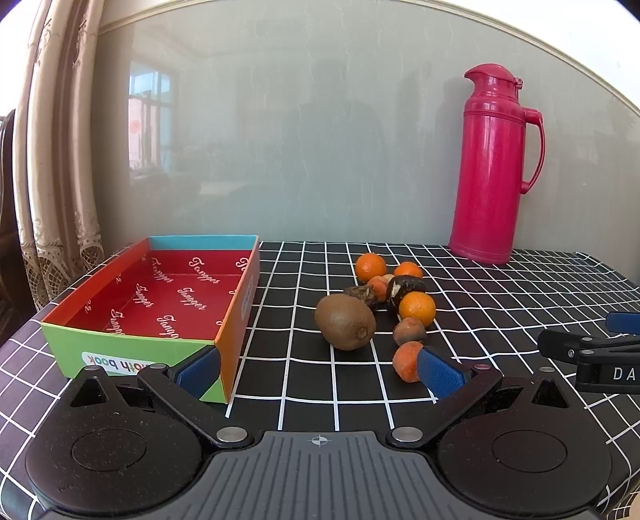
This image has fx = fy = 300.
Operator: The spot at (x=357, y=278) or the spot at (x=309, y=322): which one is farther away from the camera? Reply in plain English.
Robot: The spot at (x=357, y=278), I'd say.
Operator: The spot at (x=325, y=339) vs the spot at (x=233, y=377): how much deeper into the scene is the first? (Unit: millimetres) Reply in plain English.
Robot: The spot at (x=325, y=339) is farther by 65 mm.
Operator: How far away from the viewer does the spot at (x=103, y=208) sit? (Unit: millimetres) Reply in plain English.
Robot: Roughly 559 mm from the viewpoint.
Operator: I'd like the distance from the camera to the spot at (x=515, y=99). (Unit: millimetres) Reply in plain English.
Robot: About 392 mm from the camera.
